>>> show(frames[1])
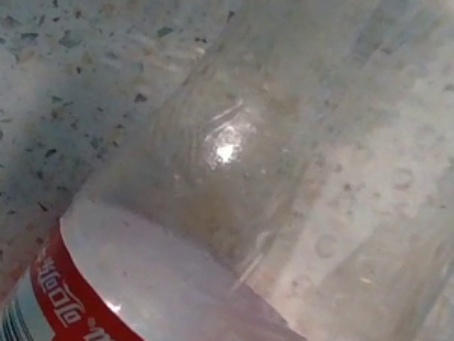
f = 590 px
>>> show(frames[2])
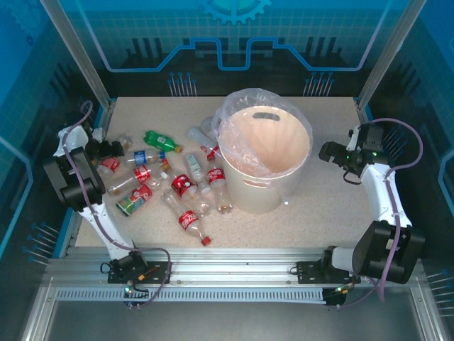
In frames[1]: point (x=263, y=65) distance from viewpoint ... 13 centimeters
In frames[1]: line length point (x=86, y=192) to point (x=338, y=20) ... 7 centimeters
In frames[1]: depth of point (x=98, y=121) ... 13 centimeters
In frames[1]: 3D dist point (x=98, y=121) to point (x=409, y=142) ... 7 centimeters
